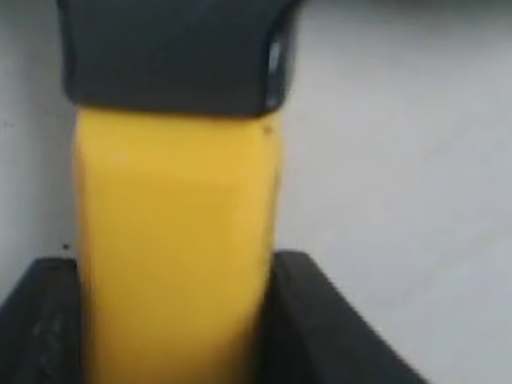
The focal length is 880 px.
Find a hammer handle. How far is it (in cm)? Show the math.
Location: (173, 190)
Edge pixels: (84, 324), (257, 324)
Size in pixels = 257 - 84 = 173 px
True size ≈ 2.0 cm
Distance = focal length * true size / size in pixels = 880 * 2.0 / 173 = 10.2 cm
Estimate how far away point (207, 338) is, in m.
0.099
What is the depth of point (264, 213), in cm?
9.6
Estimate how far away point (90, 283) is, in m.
0.102
